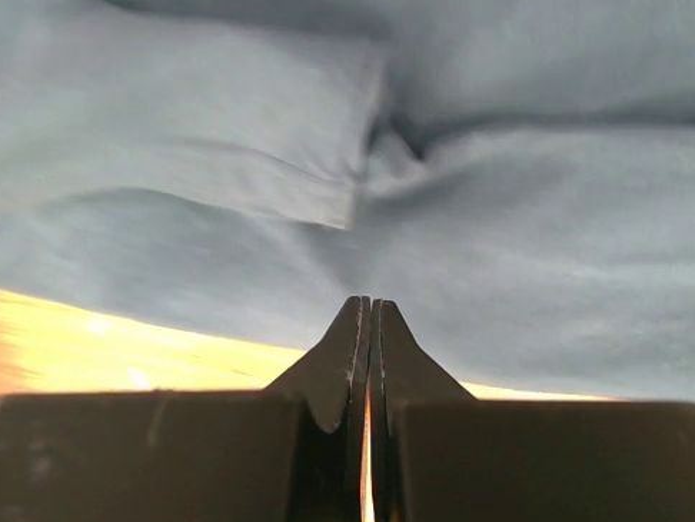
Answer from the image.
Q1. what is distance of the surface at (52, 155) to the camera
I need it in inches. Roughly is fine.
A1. It's 9 inches away.

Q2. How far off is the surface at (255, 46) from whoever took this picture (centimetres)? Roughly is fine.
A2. The camera is 18 centimetres from the surface at (255, 46).

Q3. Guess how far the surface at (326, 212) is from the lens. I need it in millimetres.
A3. The camera is 221 millimetres from the surface at (326, 212).

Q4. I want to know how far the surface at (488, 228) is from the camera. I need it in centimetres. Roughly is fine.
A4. Looks like 21 centimetres.

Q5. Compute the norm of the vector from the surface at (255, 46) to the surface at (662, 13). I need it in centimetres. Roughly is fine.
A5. Somewhere around 12 centimetres.

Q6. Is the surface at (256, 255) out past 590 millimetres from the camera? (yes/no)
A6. No

